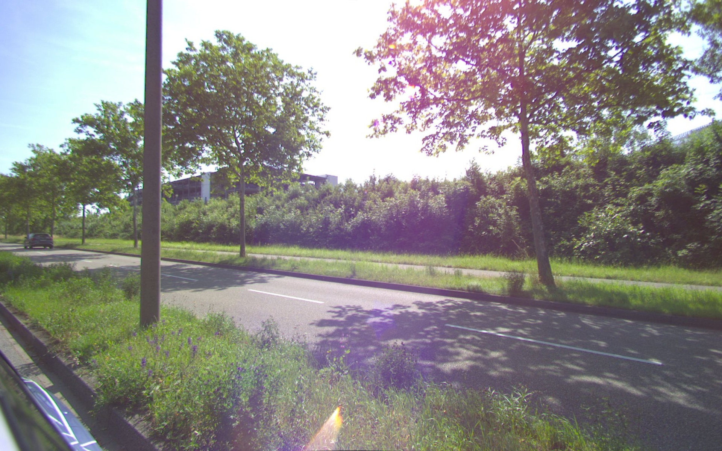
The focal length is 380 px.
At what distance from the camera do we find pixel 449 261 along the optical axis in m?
17.5

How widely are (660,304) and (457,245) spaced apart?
624 inches

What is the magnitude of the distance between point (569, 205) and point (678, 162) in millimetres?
5925

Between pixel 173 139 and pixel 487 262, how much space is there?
644 inches

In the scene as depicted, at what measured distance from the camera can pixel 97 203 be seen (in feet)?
131

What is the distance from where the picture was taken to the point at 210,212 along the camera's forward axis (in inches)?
1930

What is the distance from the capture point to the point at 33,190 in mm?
47612

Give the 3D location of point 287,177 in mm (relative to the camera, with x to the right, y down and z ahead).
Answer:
(-3904, -2583, 21531)

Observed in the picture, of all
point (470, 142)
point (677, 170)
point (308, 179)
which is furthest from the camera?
point (308, 179)

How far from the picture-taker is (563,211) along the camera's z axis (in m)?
21.5

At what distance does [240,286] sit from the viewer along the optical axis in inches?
432

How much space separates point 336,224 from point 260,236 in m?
9.32

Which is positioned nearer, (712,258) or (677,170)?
(712,258)

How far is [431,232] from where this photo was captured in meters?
24.8

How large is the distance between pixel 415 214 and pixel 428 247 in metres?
3.11

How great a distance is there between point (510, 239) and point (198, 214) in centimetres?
4240

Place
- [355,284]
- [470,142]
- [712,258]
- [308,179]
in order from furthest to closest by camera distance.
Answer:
1. [308,179]
2. [712,258]
3. [470,142]
4. [355,284]

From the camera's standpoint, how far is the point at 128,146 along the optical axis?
92.8 ft

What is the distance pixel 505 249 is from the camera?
21.0m

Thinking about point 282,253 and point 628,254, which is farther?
point 282,253

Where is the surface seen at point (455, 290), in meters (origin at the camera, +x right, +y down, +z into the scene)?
(2.61, 1.67, 9.75)

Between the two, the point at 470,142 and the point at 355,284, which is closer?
the point at 355,284

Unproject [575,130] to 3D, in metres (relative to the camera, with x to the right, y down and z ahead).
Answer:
(7.04, -2.91, 12.00)
